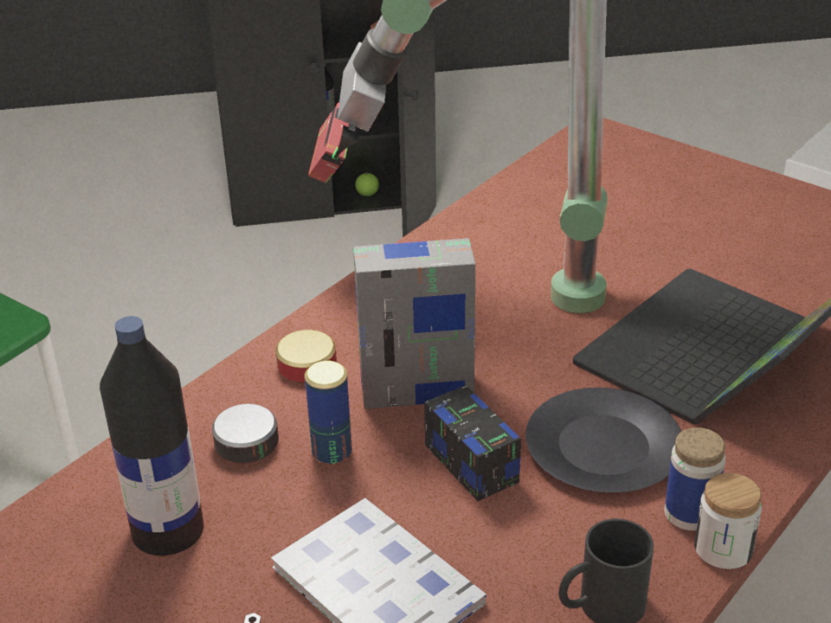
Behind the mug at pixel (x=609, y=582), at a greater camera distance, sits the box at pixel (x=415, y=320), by 0.9ft.
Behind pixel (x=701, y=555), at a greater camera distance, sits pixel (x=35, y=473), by 4.4ft.
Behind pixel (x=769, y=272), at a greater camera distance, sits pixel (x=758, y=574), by 1.9ft.
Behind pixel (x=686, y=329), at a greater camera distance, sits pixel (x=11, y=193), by 6.6ft.
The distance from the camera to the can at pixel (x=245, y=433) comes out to 5.3ft.
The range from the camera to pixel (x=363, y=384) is 5.5ft.
